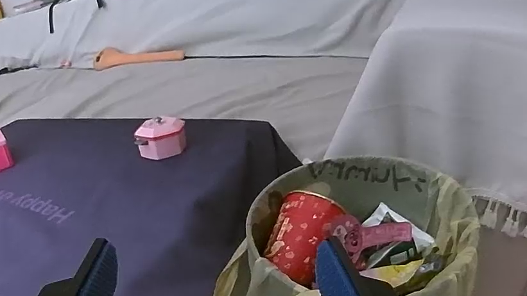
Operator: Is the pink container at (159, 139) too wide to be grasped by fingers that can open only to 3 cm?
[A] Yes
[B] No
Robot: A
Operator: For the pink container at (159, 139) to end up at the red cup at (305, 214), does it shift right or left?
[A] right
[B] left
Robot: A
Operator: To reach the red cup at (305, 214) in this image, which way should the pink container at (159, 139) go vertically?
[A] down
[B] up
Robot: A
